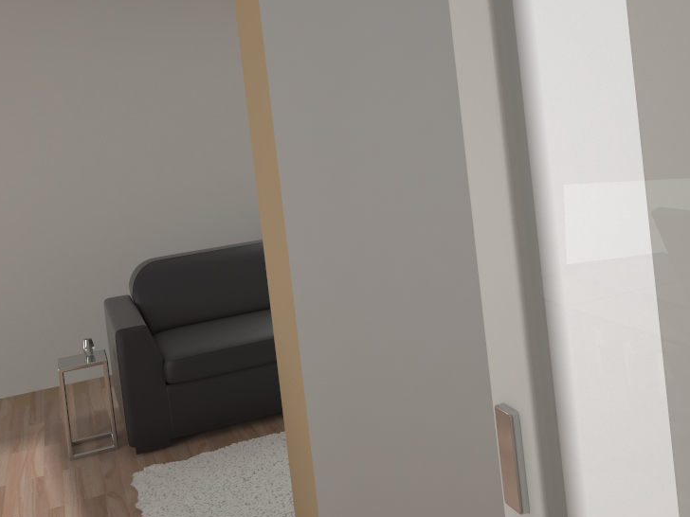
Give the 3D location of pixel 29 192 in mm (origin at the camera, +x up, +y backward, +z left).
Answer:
(437, -5554, 2063)

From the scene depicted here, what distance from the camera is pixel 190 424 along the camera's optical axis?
14.6 feet

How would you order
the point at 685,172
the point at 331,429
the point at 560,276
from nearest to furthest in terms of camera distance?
the point at 685,172, the point at 560,276, the point at 331,429

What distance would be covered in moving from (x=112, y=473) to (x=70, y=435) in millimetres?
375

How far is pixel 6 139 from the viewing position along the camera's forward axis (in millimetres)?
5457

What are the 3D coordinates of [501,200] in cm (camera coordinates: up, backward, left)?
(8, -122, -23)

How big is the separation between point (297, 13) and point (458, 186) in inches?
23.8

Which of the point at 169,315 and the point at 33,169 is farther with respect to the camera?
the point at 33,169

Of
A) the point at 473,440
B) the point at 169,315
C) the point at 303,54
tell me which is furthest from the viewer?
the point at 169,315

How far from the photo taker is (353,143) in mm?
2035

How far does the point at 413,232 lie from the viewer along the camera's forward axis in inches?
83.5

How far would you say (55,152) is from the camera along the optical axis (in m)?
5.57

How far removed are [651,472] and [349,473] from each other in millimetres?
1188

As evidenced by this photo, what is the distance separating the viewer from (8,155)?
548 centimetres

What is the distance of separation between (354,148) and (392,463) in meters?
0.79

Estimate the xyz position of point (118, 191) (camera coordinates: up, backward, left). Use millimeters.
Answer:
(458, -5737, 1536)

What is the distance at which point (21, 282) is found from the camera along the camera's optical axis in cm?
562

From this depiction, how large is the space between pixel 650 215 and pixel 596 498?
0.43 m

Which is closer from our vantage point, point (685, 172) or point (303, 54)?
point (685, 172)

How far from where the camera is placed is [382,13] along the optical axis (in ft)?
6.61

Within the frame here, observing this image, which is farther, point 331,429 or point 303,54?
point 331,429

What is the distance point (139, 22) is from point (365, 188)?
162 inches

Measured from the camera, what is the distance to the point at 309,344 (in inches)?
81.3
